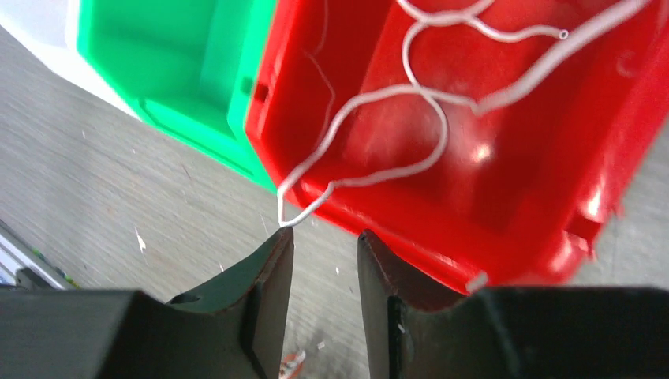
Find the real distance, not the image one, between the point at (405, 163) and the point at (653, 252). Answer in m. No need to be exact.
Just about 0.11 metres.
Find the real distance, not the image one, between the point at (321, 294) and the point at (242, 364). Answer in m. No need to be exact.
Just about 0.17 metres.
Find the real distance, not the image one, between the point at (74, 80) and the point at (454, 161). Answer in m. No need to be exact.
Just about 0.28 metres.
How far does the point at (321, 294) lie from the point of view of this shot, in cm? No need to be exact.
Roughly 23 centimetres from the viewpoint.
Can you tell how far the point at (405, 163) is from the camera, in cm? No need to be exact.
That's 19 centimetres.
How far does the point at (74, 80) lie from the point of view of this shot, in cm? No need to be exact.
I'd say 26 centimetres.
